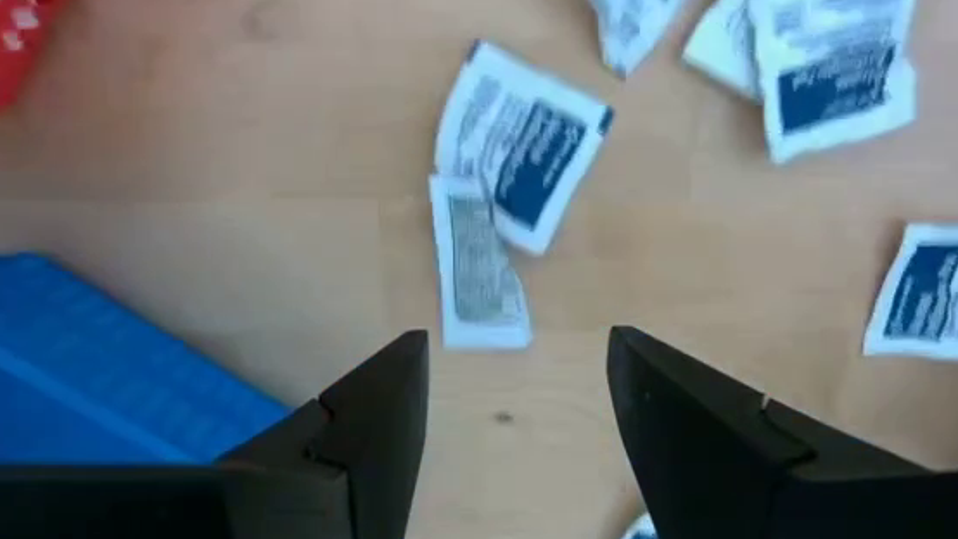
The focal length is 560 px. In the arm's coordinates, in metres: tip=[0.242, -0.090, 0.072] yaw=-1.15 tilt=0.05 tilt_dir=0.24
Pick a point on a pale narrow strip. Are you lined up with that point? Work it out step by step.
Pale narrow strip: pixel (474, 268)
Where the gripper would land: (493, 246)
Gap right in the picture ≈ -0.006 m
Gap up in the picture ≈ -0.008 m
Picture right, in the arm's axes = (cos(yaw), sin(yaw)) = (cos(-1.15), sin(-1.15)) = (0.408, -0.913)
Picture up, in the arm's axes = (-sin(yaw), cos(yaw)) = (0.913, 0.408)
Move = gap right × picture right + gap up × picture up = -0.006 × (0.408, -0.913) + (-0.008) × (0.913, 0.408) = (-0.010, 0.002) m
Target = tip + move = (0.242, -0.090) + (-0.010, 0.002) = (0.232, -0.088) m
Distance to move = √((-0.010)² + 0.002²) = 0.010 m
Lined up (within 0.02 m)? 0.010 < 0.02, so yes
